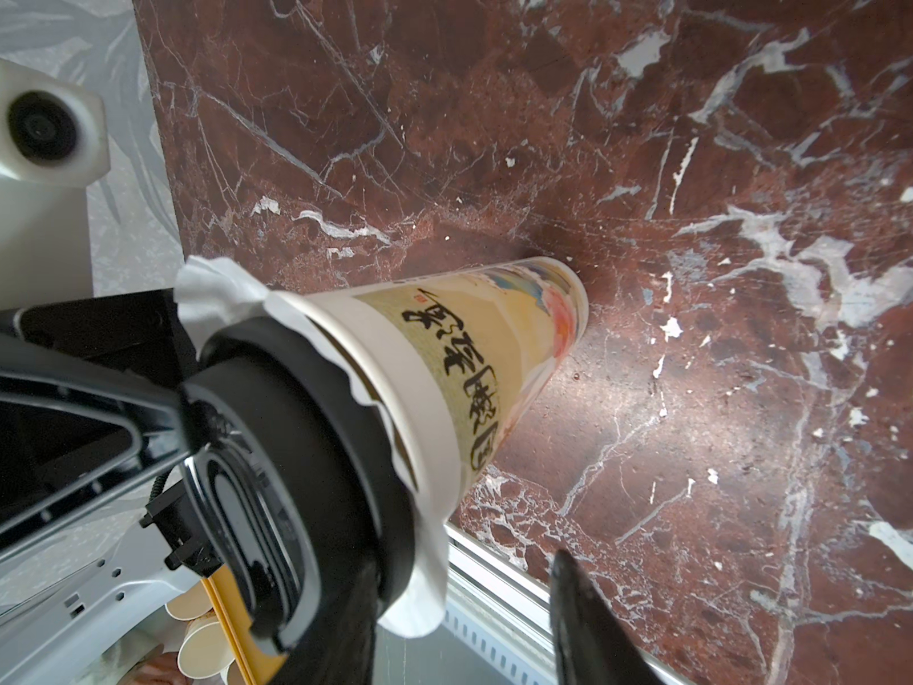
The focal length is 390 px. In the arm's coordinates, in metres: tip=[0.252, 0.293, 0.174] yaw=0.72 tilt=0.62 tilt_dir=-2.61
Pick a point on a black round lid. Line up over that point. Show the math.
Black round lid: pixel (306, 428)
Going straight down, the gripper lands at: (465, 564)
Gap right in the image ≈ -0.031 m
Gap up in the image ≈ 0.033 m
Image right, in the arm's axes = (cos(yaw), sin(yaw)) = (cos(0.72), sin(0.72)) = (0.752, 0.659)
Image up, in the arm's axes = (-sin(yaw), cos(yaw)) = (-0.659, 0.752)
Move = gap right * image right + gap up * image up = -0.031 * (0.752, 0.659) + 0.033 * (-0.659, 0.752) = (-0.045, 0.004) m
New position = tip + move = (0.252, 0.293) + (-0.045, 0.004) = (0.207, 0.297) m
Length of the move = sqrt((-0.045)^2 + 0.004^2) = 0.045 m
Lined up already (within 0.02 m)? 0.045 >= 0.02, so no
